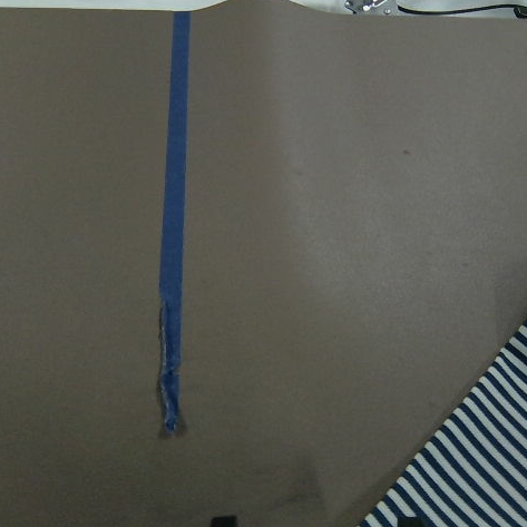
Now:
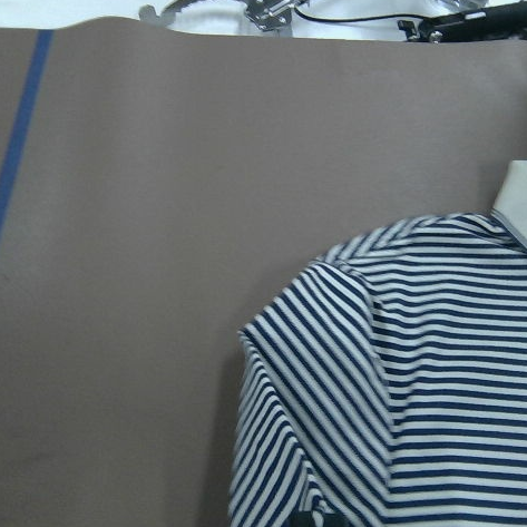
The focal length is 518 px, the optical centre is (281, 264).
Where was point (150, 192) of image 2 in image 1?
[341, 180]
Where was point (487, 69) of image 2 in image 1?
out of view
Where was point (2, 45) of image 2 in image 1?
[138, 28]
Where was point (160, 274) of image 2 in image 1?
[377, 271]
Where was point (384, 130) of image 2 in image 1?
out of view
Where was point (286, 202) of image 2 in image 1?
[492, 186]
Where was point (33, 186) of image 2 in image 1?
[210, 178]
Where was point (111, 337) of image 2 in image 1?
[341, 345]
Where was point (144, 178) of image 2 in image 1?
[330, 165]
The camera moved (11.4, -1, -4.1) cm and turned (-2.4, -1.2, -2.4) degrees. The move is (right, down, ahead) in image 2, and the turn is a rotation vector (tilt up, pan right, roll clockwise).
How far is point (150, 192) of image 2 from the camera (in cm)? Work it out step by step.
In image 1: (341, 180)
Lens distortion: small
With the camera's turn undone = (341, 180) rotated by (2.4, 1.2, 2.4) degrees = (356, 160)
Parallax in x = 356 - 150 = 206 px
Pixels from centre = 356 - 281 = 75 px
Depth = (focal length · move right - pixels from centre · move ahead) / parallax = (518 · 11.4 - 75 · (-4.1)) / 206 = (5905.2 - (-307.5)) / 206 = 6212.7 / 206 = 30.2 cm
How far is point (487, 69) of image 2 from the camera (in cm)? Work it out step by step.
In image 1: out of view, so can't triangulate
Estimated depth ≈ 37.2 cm
